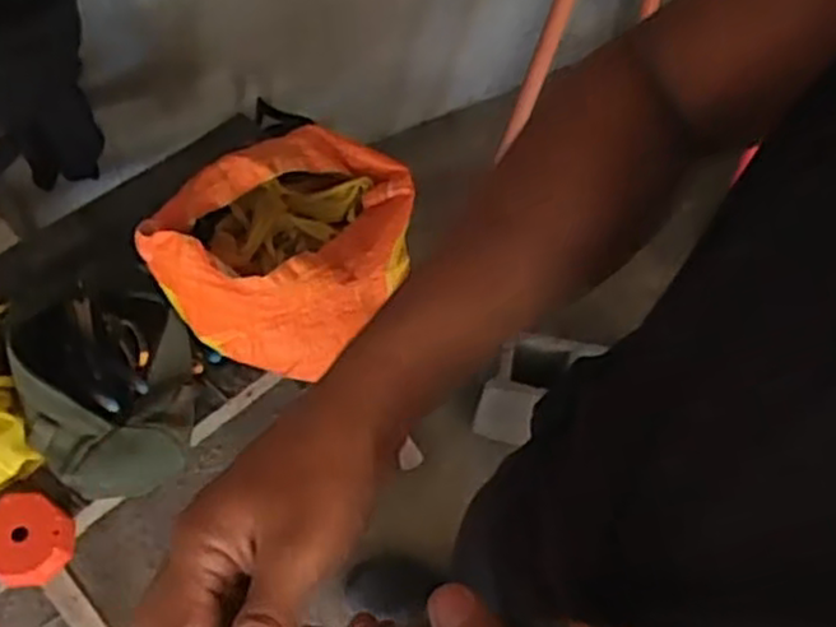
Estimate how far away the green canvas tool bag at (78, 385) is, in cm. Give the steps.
Opposite edges: (101, 292), (101, 499)
Real size ~ 26.4 cm
Size in the image = 499 - 292 = 207 px
Focal length ~ 860 px
Depth = focal length * real size / size in the image = 860 * 26.4 / 207 = 109.7 cm
